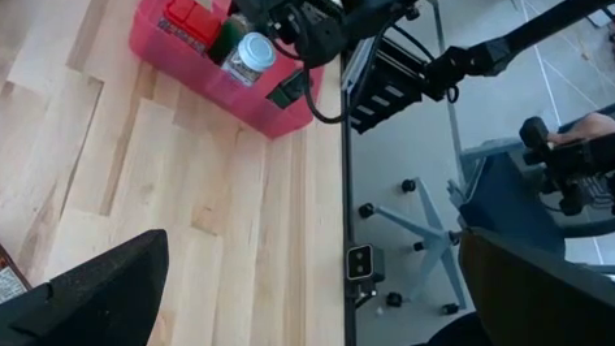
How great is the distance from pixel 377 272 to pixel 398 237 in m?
1.495

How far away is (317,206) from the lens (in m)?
0.607

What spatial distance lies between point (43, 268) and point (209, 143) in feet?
0.774

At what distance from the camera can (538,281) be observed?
82 mm

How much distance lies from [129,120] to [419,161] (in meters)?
2.082

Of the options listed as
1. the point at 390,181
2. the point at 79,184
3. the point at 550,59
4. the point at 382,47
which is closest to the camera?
the point at 79,184

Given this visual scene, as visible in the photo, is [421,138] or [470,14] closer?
[421,138]

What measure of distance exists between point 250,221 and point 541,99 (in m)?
4.185

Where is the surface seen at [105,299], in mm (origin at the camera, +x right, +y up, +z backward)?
(-37, -23, -74)

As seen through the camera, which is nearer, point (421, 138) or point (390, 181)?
point (390, 181)

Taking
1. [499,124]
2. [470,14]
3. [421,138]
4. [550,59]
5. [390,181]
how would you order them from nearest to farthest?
[390,181], [421,138], [499,124], [470,14], [550,59]

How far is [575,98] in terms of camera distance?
15.301 feet

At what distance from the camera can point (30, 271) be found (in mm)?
356

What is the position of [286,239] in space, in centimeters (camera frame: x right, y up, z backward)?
(-2.8, -8.7, -54.9)

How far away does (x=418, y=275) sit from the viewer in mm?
1978

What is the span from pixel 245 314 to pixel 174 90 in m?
0.286

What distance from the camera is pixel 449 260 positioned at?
6.595ft

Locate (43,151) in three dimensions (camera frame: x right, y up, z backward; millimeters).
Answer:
(-262, 21, -398)

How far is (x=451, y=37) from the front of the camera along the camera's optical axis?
3380 millimetres

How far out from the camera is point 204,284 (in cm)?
45.6

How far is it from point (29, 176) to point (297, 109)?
322mm

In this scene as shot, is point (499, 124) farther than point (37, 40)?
Yes

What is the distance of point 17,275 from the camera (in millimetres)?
343
